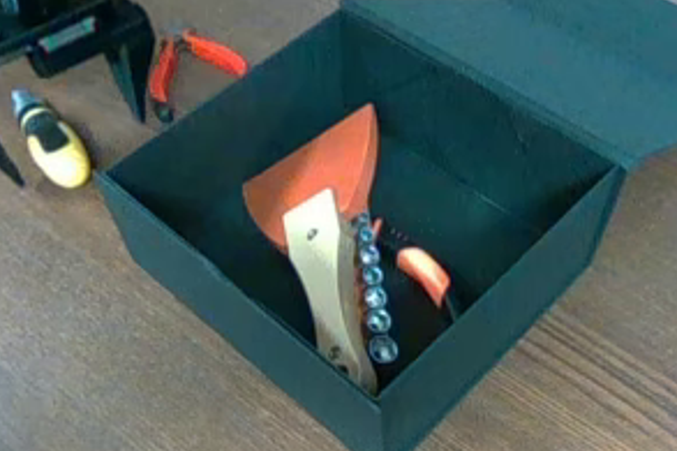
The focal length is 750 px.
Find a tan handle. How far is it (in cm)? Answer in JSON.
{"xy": [322, 244], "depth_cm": 40.7}
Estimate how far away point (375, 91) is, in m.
0.47
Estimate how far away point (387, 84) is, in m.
0.46
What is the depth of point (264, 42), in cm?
55.7
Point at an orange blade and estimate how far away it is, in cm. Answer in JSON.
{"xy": [331, 163], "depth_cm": 43.5}
